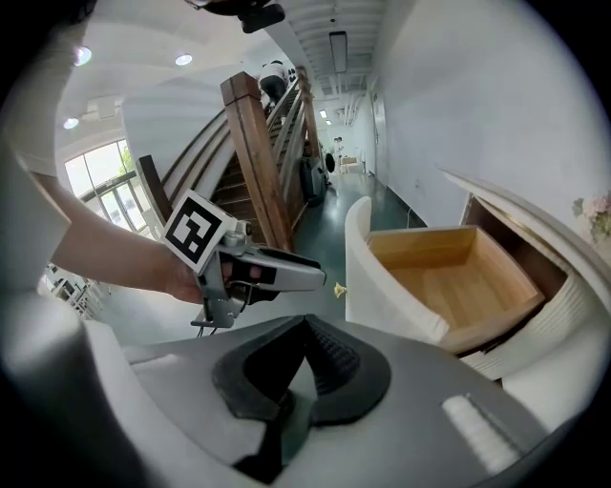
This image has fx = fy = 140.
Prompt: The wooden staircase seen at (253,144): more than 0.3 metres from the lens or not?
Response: yes

